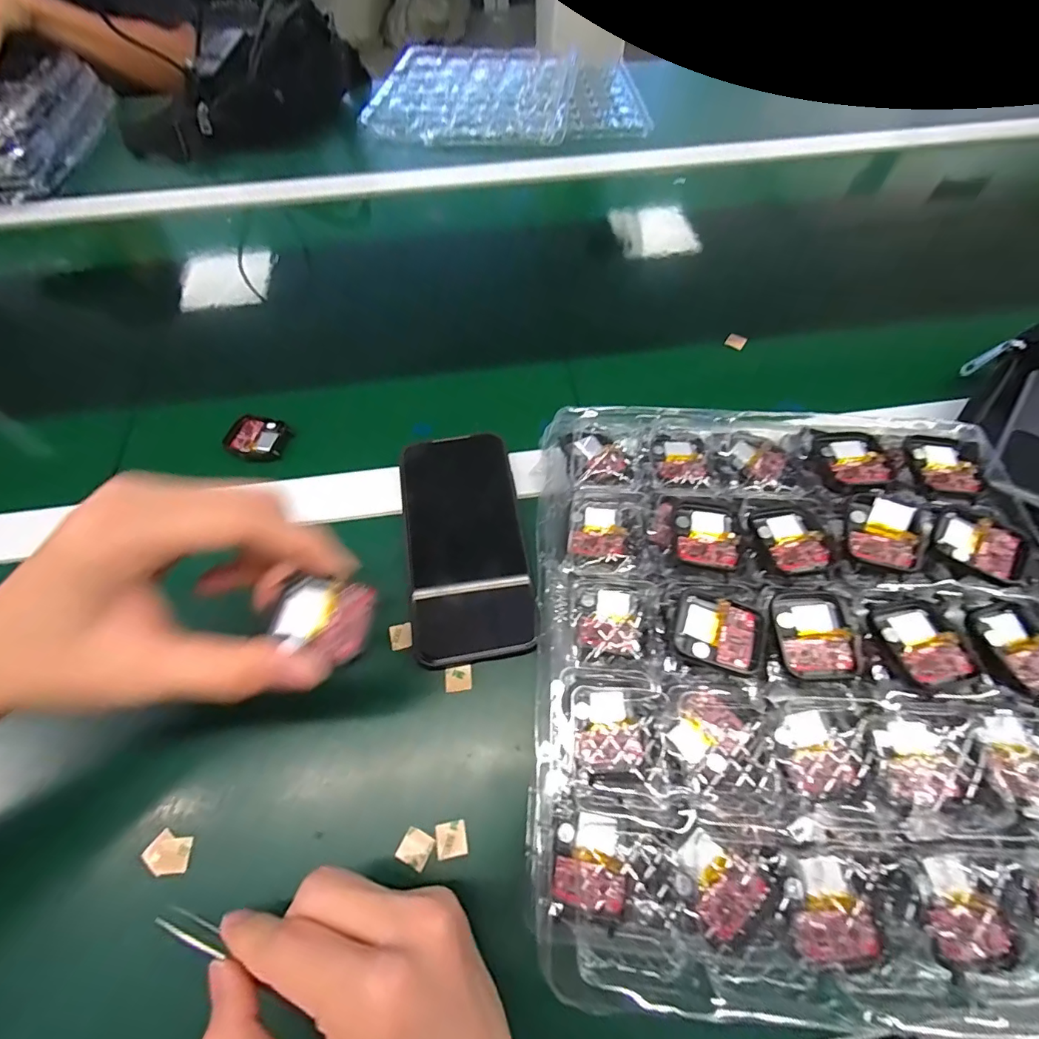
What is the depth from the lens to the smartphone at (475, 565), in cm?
31.8
